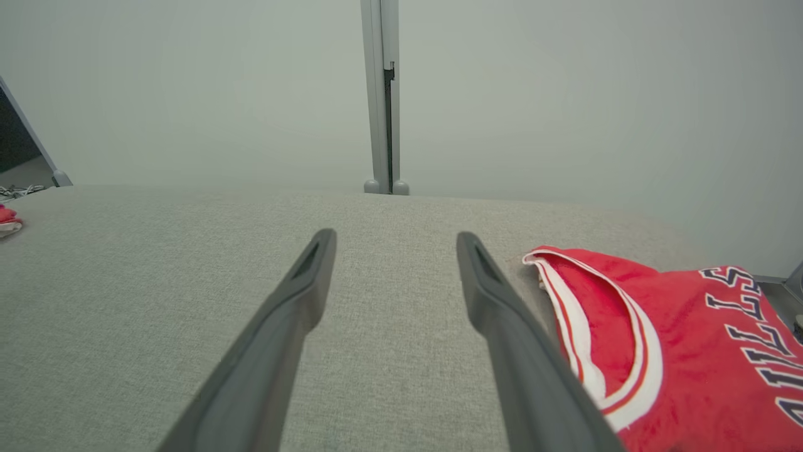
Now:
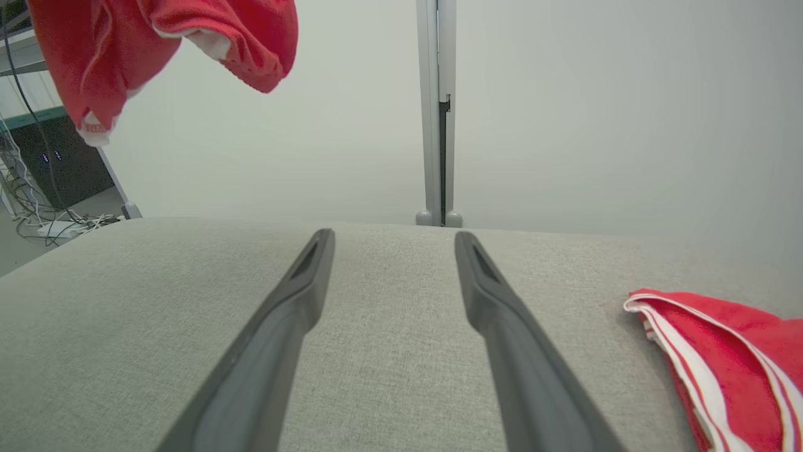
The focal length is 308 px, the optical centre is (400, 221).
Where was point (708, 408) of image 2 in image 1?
[575, 343]
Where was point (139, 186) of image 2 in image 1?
[66, 153]
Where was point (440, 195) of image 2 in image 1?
[387, 165]
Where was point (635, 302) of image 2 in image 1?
[533, 257]
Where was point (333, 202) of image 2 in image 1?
[279, 170]
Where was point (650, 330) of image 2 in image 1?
[541, 280]
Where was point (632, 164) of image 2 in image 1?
[563, 137]
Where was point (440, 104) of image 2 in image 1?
[385, 71]
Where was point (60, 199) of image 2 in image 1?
out of view
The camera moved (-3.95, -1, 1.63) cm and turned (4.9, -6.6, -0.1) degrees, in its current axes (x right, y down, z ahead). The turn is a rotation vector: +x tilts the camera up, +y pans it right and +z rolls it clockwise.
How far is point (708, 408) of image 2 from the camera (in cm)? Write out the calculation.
In image 1: (575, 343)
Lens distortion: too large to triangulate
Depth by eye ≈ 17.2 cm
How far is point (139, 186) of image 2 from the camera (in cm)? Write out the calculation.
In image 1: (66, 153)
Lens distortion: too large to triangulate
Depth by eye ≈ 93.9 cm
